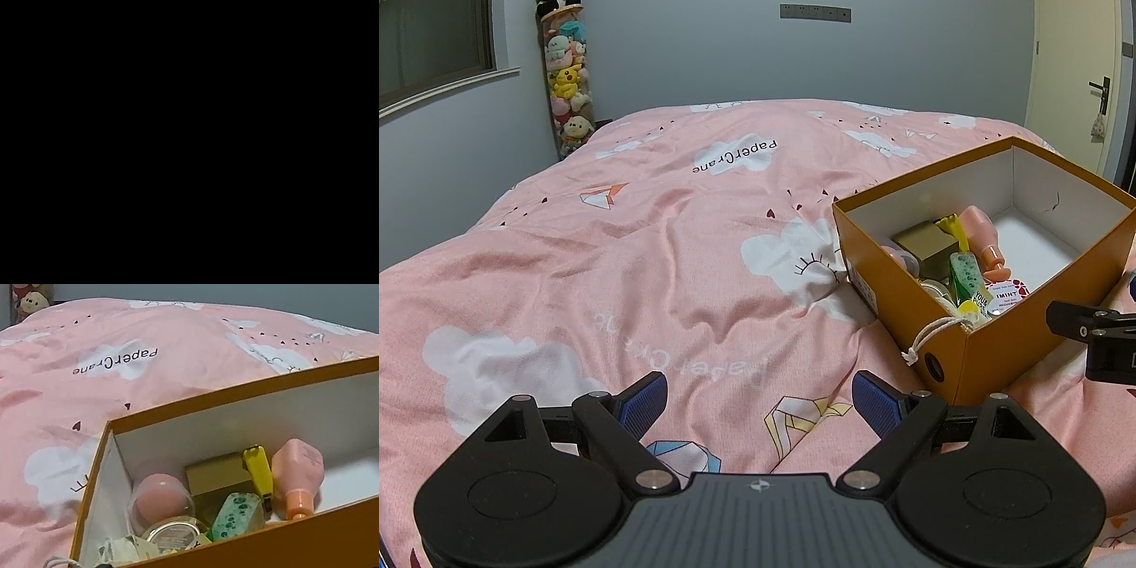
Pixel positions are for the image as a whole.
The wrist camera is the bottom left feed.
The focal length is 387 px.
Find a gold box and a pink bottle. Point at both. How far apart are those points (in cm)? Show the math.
Gold box: at (220, 478), depth ≈ 37.3 cm
Pink bottle: at (299, 475), depth ≈ 36.3 cm
Offset across the image ≈ 7.4 cm
Depth offset = 37.3 - 36.3 = 1.0 cm
Straight-line distance = √(offset across the image² + depth offset²) = √(7.4² + 1.0²) = 7.5 cm
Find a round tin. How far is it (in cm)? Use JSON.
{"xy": [175, 535], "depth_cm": 34.2}
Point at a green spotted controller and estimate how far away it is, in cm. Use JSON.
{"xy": [236, 515], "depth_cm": 32.7}
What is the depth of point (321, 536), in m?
0.203
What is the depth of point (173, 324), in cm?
74.3
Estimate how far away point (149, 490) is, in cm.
36.8
